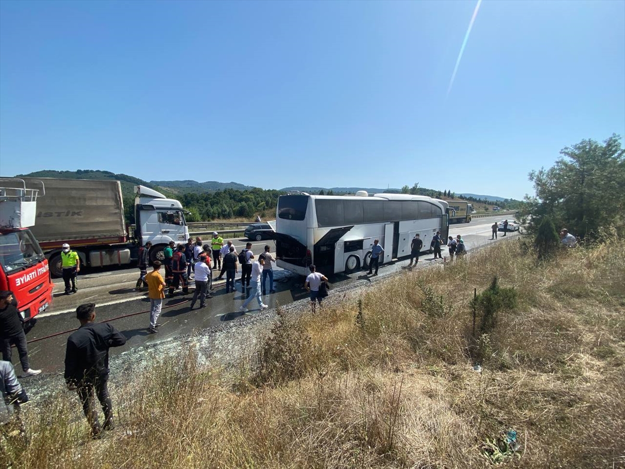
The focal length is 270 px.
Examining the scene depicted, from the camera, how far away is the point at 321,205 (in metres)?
10.3

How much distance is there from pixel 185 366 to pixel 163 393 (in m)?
0.54

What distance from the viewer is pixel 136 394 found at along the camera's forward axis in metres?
3.29

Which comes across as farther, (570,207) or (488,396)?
(570,207)

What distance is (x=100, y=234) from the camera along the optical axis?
38.7ft

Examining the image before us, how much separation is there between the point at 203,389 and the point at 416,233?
43.9 ft

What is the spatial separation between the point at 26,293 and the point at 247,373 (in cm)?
560

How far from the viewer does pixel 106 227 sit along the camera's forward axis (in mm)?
11953

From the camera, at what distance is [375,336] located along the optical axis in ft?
16.5

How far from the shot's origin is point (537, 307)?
18.9ft

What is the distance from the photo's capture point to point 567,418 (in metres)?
2.79

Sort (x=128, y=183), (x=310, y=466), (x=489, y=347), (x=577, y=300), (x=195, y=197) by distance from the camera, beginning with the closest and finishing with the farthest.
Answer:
(x=310, y=466), (x=489, y=347), (x=577, y=300), (x=195, y=197), (x=128, y=183)

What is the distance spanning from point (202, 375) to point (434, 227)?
631 inches

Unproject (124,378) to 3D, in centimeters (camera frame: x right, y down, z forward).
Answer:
(-297, 226, 425)

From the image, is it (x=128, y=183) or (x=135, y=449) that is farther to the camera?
(x=128, y=183)

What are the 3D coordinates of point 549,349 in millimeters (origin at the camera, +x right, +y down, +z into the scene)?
(3636, 1768, 4129)

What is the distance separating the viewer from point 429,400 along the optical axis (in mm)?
3078

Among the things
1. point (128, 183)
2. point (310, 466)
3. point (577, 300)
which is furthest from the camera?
point (128, 183)

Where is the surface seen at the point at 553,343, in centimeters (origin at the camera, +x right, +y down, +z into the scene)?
(381, 172, 427)

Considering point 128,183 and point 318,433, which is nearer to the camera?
point 318,433

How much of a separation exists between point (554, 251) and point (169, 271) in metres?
14.0

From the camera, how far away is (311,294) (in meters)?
7.37

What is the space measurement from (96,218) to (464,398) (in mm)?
14366
